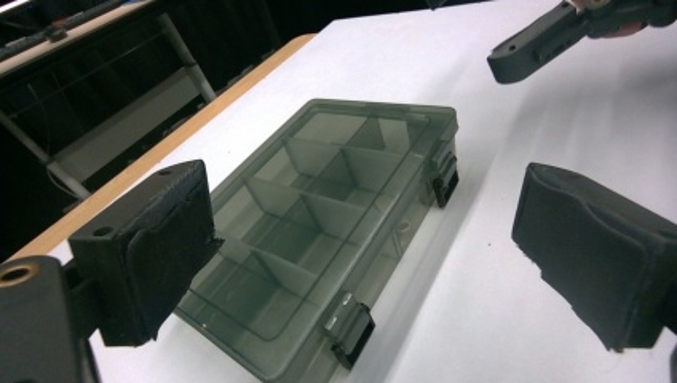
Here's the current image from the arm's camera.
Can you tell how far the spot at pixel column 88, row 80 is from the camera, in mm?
1592 mm
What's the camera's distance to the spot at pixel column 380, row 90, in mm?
384 mm
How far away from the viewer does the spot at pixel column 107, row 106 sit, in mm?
1671 mm
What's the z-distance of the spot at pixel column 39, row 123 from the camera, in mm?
1447 mm
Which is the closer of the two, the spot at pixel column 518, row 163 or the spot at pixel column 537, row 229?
the spot at pixel column 537, row 229
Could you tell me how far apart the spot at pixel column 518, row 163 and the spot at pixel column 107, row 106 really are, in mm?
1937 mm
